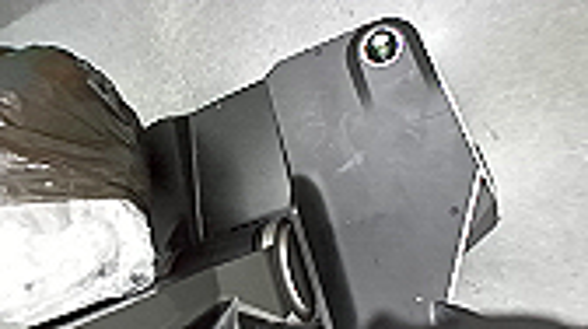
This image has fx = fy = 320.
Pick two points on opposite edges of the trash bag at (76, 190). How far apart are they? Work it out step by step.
True span ≈ 27.1 cm
Opposite edges: (76, 306), (77, 61)
Span in pixels = √((77 - 76)² + (306 - 61)²) = 245 px
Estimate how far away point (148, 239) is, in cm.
32.8
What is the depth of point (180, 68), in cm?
90.1
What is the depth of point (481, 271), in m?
0.616
